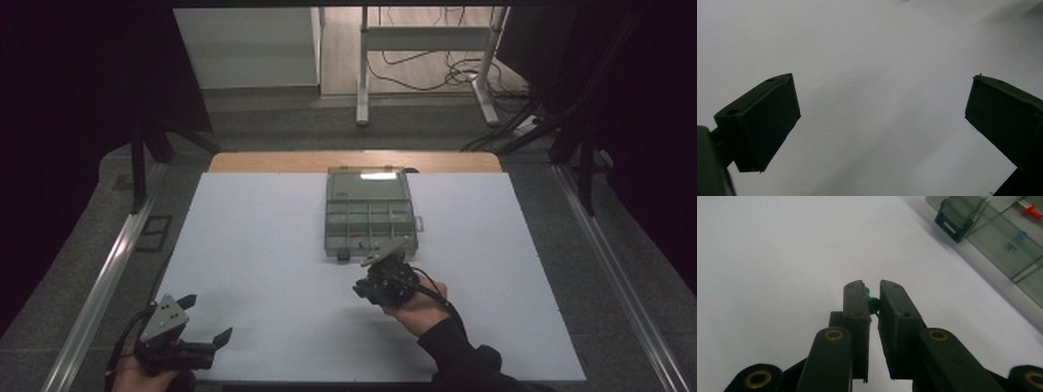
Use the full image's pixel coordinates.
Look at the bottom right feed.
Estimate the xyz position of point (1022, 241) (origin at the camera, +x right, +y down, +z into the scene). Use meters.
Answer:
(0.090, -0.031, 0.140)

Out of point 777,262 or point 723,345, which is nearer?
point 723,345

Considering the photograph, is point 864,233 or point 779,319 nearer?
point 779,319

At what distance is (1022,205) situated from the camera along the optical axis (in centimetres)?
19.1

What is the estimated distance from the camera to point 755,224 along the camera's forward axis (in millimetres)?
195

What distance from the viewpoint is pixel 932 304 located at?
167 millimetres

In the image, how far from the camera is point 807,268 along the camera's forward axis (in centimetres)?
17.9

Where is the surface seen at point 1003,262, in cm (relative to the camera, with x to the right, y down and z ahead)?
(9.3, -2.2, 16.5)

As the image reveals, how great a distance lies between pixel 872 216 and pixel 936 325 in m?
0.106

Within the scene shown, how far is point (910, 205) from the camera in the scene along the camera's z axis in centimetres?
19.9

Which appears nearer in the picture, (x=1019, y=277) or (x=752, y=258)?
(x=1019, y=277)

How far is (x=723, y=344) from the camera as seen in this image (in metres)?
0.159

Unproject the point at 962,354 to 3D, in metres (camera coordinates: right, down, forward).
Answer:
(0.026, 0.017, 0.065)

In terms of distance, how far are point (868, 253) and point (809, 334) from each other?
7.9cm

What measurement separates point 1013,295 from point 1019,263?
26mm

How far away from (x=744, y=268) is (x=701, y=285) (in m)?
0.038

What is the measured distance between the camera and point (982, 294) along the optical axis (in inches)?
6.67

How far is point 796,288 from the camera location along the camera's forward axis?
173 millimetres

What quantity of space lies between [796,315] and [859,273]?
0.059 m

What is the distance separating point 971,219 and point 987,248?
0.026 m

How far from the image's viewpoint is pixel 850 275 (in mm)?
177
